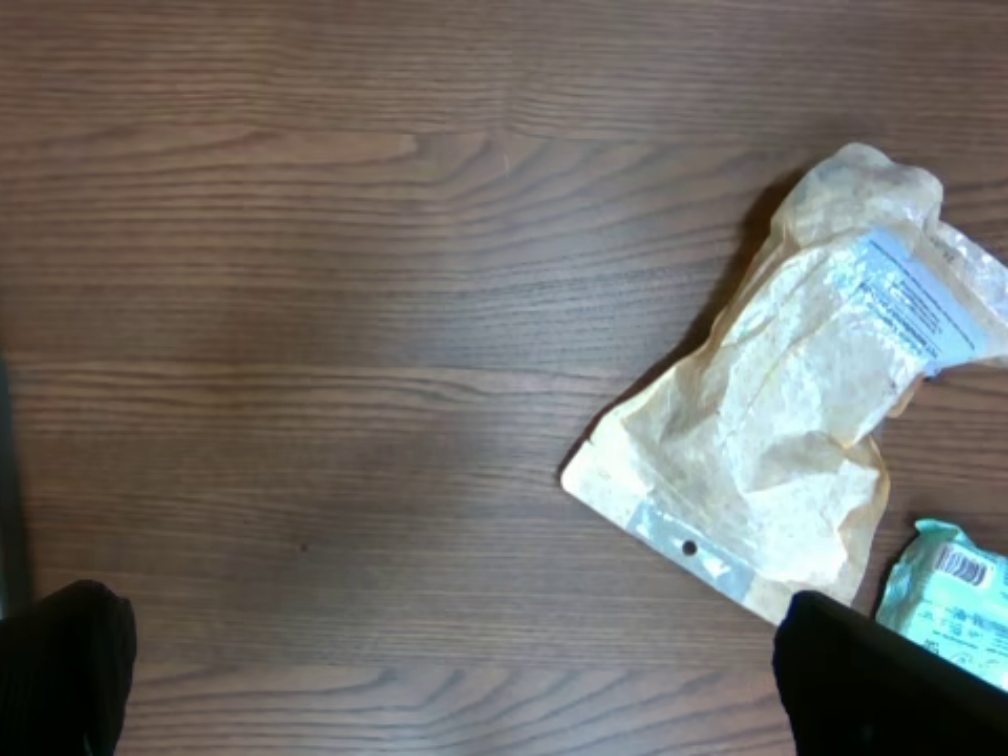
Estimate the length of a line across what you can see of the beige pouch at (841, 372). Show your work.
Actual size ~ 21.0 cm
Edges: (668, 556), (969, 239)
Size in the image = sqrt((969 - 668)**2 + (556 - 239)**2) = 437 px
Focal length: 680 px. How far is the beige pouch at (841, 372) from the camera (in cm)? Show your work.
Distance = focal length * actual size / size in the image = 680 * 21.0 / 437 = 32.7 cm
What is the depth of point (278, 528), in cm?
36.4
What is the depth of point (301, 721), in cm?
36.7
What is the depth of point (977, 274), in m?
0.320
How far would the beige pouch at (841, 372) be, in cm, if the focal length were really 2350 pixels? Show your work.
Distance = focal length * actual size / size in the image = 2350 * 21.0 / 437 = 112.9 cm
